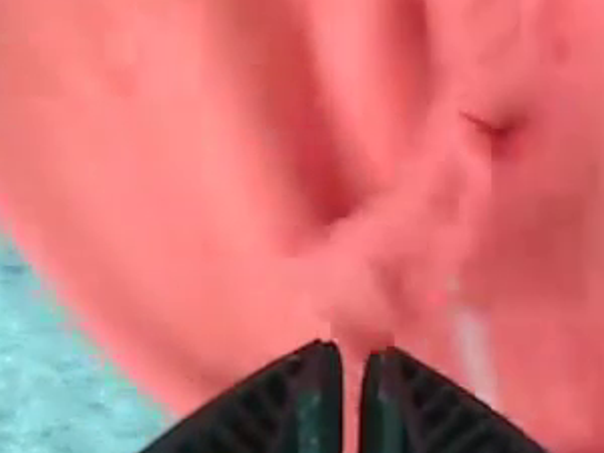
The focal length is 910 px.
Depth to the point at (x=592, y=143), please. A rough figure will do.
17cm
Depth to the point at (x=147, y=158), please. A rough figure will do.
19cm
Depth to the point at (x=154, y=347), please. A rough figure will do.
21cm
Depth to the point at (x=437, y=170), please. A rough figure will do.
17cm
